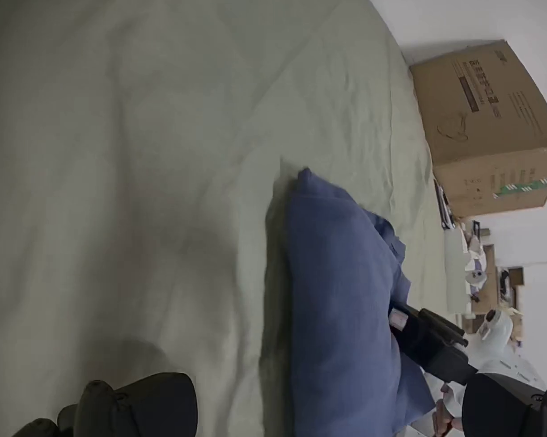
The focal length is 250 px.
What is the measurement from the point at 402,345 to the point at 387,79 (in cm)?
52.8

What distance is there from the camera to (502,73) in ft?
1.998

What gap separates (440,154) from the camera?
0.720 metres

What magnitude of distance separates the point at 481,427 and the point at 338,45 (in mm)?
403

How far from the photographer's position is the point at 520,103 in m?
0.537

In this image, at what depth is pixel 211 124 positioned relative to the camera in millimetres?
137

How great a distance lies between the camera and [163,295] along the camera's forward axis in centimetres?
10.3

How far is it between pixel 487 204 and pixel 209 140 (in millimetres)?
1189

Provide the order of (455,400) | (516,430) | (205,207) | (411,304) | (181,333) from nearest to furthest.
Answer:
(516,430) → (181,333) → (205,207) → (455,400) → (411,304)

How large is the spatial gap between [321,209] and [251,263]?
53 millimetres

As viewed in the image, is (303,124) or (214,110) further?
(303,124)

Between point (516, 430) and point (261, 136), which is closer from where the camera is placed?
point (516, 430)

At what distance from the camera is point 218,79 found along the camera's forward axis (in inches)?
5.70

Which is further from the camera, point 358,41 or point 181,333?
point 358,41

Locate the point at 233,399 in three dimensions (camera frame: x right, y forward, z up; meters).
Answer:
(-0.027, 0.112, -0.094)

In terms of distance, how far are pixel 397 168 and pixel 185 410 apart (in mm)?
407

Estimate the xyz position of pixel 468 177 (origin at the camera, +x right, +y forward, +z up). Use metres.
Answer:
(0.679, 0.717, 0.176)

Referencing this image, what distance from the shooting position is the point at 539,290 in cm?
155.9

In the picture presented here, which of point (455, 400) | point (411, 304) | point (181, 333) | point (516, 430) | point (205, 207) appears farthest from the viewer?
point (411, 304)

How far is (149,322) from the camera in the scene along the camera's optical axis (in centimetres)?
9.5

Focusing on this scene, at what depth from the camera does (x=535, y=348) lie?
1364mm

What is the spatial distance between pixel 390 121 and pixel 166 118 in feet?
1.311

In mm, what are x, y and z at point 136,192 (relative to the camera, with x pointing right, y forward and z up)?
(-60, 103, 13)
